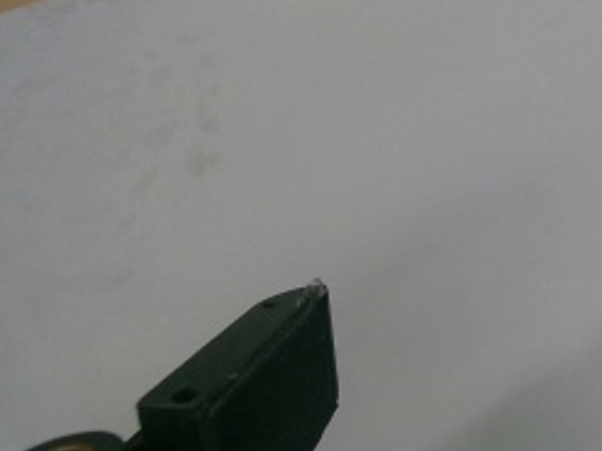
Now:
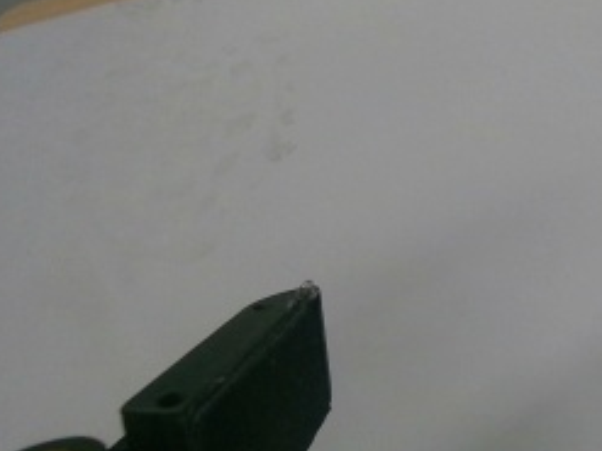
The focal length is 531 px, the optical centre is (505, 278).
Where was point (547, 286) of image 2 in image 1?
[485, 294]
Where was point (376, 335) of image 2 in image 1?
hidden
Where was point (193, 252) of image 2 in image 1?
[115, 280]
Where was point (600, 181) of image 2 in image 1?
[542, 175]
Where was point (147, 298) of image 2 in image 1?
[65, 334]
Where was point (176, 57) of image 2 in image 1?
[93, 64]
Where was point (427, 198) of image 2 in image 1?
[360, 205]
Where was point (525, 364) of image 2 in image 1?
[463, 381]
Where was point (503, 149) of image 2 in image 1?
[439, 146]
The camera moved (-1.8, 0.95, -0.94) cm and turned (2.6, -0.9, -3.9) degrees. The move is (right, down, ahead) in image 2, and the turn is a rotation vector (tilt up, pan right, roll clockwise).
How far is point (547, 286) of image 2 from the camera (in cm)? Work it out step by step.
Same point in image 1: (485, 294)
Lens distortion: small
With the camera's turn undone = (485, 294) rotated by (-2.6, 0.9, 3.9) degrees = (491, 317)
Disparity in x = 491 - 547 = -56 px
Pixels from centre = 491 - 505 = -14 px
Depth = (focal length × move right - pixels from centre × move ahead) / disparity = (531 × (-1.8) - (-14) × (-0.94)) / (-56) = (-955.8 - 13.16) / (-56) = -968.96 / (-56) = 17.3 cm
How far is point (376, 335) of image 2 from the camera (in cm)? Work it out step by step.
Same point in image 1: hidden, so can't triangulate
Depth ≈ 17.0 cm
